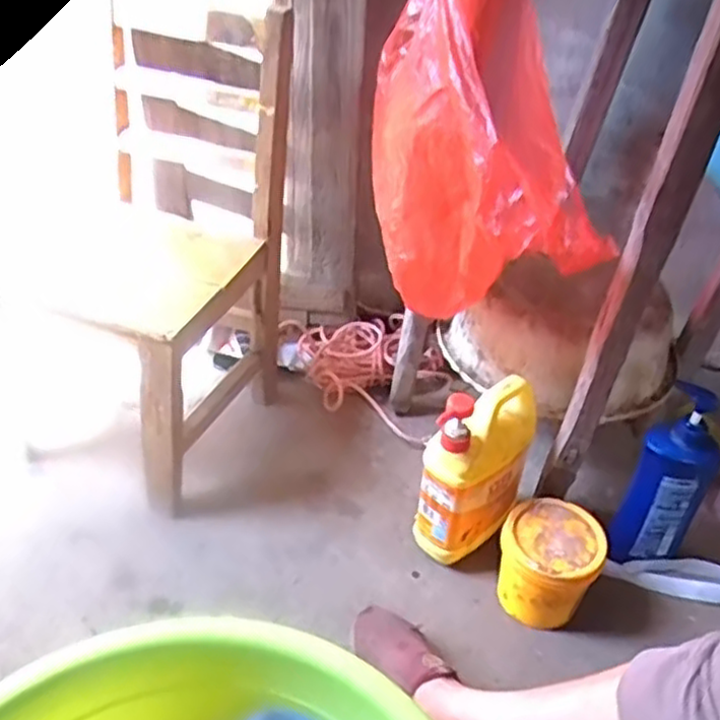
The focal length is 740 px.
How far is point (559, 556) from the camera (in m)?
0.79
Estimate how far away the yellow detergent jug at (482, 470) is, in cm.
86.6
